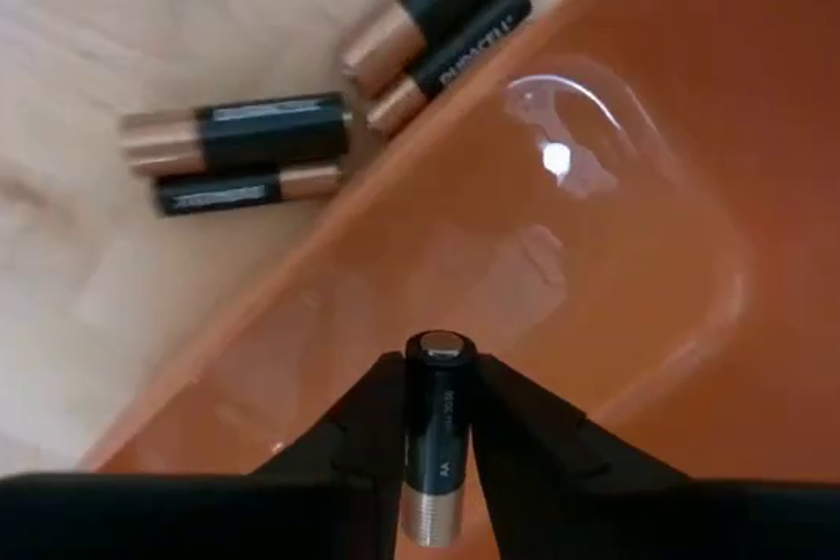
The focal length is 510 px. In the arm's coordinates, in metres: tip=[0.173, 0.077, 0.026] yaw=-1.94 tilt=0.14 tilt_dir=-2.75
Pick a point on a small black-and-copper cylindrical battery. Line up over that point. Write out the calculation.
Small black-and-copper cylindrical battery: pixel (436, 419)
Going straight down, the gripper lands at: (439, 369)
Offset right in the picture ≈ -0.004 m
Offset up in the picture ≈ 0.002 m
Picture right, in the arm's axes = (cos(yaw), sin(yaw)) = (cos(-1.94), sin(-1.94)) = (-0.361, -0.933)
Picture up, in the arm's axes = (-sin(yaw), cos(yaw)) = (0.933, -0.361)
Move = offset right × picture right + offset up × picture up = -0.004 × (-0.361, -0.933) + 0.002 × (0.933, -0.361) = (0.003, 0.003) m
Target = tip + move = (0.173, 0.077) + (0.003, 0.003) = (0.176, 0.080) m
Distance to move = √(0.003² + 0.003²) = 0.004 m
Lined up before moving (within 0.02 m)? 0.004 < 0.02, so yes
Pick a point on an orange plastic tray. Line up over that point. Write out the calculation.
Orange plastic tray: pixel (638, 234)
Going straight down, the gripper lands at: (439, 369)
Offset right in the picture ≈ 0.066 m
Offset up in the picture ≈ 0.014 m
Picture right, in the arm's axes = (cos(yaw), sin(yaw)) = (cos(-1.94), sin(-1.94)) = (-0.361, -0.933)
Picture up, in the arm's axes = (-sin(yaw), cos(yaw)) = (0.933, -0.361)
Move = offset right × picture right + offset up × picture up = 0.066 × (-0.361, -0.933) + 0.014 × (0.933, -0.361) = (-0.011, -0.067) m
Target = tip + move = (0.173, 0.077) + (-0.011, -0.067) = (0.162, 0.010) m
Distance to move = √((-0.011)² + (-0.067)²) = 0.068 m
Lined up before moving (within 0.02 m)? 0.068 ≥ 0.02, so no
